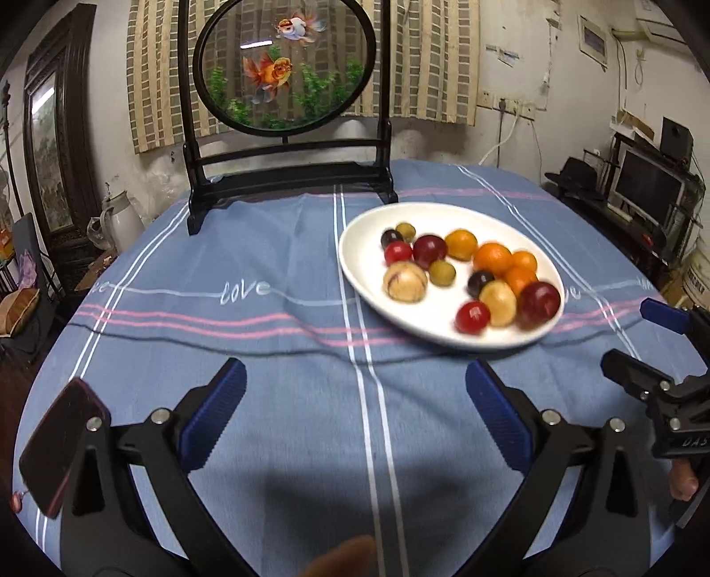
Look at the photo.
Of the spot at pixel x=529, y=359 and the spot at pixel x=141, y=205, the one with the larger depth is the spot at pixel x=141, y=205.
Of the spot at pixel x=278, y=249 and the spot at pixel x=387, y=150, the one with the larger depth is the spot at pixel x=387, y=150.
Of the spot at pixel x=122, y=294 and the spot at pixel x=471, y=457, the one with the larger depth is the spot at pixel x=122, y=294.
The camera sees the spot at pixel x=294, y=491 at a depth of 12.8 centimetres.
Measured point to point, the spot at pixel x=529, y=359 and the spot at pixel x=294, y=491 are 21.0 centimetres apart.
